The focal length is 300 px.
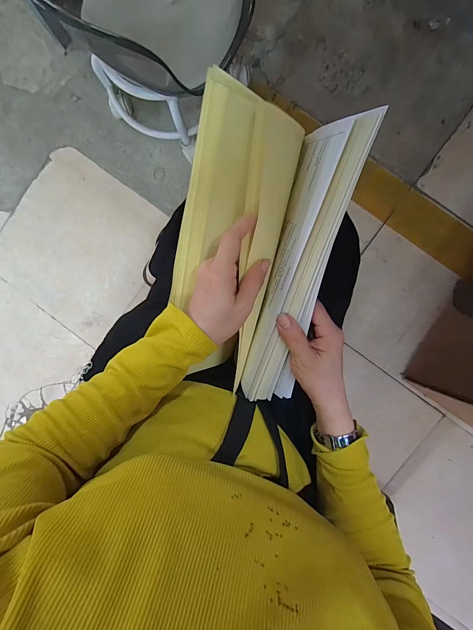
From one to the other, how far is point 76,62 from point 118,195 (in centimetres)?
33.8

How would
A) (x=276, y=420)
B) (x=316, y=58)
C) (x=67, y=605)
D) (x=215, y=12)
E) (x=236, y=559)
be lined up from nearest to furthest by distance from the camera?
(x=67, y=605) < (x=236, y=559) < (x=276, y=420) < (x=215, y=12) < (x=316, y=58)

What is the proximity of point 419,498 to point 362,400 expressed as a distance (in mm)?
284

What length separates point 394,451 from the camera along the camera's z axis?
74.8 cm

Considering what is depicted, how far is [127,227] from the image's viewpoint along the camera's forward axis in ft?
2.511

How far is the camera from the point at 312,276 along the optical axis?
0.297 metres

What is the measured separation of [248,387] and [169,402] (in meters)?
0.092

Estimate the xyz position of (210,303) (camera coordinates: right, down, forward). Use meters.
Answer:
(-0.024, -0.011, 0.281)

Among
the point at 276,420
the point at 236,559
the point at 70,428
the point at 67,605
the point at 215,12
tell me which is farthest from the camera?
the point at 215,12

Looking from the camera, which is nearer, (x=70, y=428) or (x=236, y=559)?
(x=236, y=559)

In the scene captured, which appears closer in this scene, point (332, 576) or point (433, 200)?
point (332, 576)

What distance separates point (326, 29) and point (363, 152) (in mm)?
705

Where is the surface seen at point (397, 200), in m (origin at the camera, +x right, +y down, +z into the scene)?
(0.384, -0.274, 0.717)

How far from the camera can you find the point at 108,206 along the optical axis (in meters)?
0.763

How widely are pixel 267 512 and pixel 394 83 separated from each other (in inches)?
36.26

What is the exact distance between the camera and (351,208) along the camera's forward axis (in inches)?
28.70

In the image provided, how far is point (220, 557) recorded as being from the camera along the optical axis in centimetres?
17.4

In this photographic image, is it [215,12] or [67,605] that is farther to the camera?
[215,12]

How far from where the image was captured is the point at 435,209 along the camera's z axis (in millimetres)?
711

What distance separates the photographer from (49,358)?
79.4cm

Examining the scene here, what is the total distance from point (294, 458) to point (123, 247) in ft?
2.115

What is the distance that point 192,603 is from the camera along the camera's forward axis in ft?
0.506

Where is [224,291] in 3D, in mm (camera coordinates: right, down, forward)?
(-11, -21, 277)
